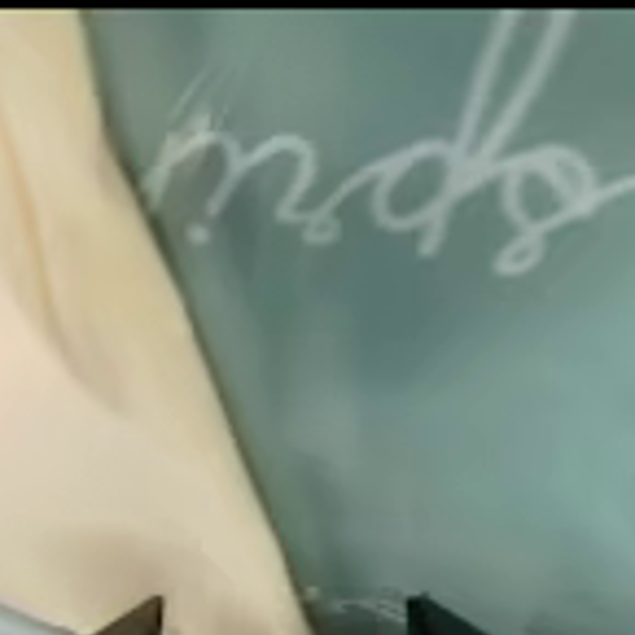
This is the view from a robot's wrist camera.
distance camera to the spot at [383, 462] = 18.5 centimetres.
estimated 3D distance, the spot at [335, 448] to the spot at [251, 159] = 6.2 centimetres.
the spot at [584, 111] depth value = 12.8 centimetres.
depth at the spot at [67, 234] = 17.1 centimetres.
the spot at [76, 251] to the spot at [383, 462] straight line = 6.7 centimetres.
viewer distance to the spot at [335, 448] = 18.7 centimetres.
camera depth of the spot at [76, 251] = 17.3 centimetres.
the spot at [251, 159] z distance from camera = 14.9 centimetres.
